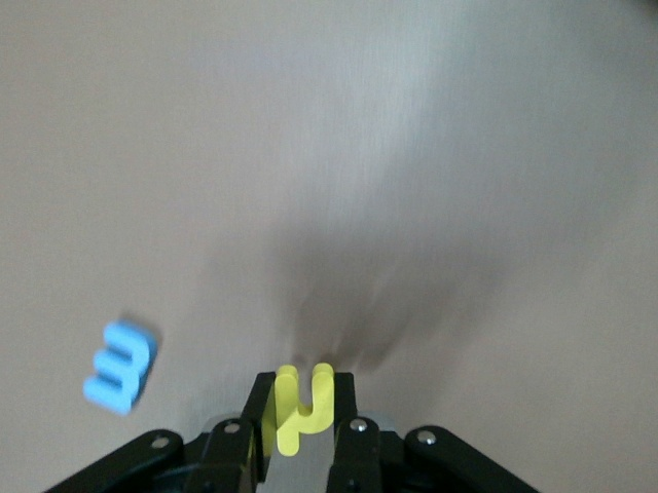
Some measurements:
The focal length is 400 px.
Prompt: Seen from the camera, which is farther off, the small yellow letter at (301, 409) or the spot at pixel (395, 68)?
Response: spot at pixel (395, 68)

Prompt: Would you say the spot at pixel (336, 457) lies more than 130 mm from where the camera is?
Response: No.

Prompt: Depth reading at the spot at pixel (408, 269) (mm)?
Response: 174

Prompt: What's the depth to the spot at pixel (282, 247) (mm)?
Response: 177

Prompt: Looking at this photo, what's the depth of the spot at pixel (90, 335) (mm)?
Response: 187

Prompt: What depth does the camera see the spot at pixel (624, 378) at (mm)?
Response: 171

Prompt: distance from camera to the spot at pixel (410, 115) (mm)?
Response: 169

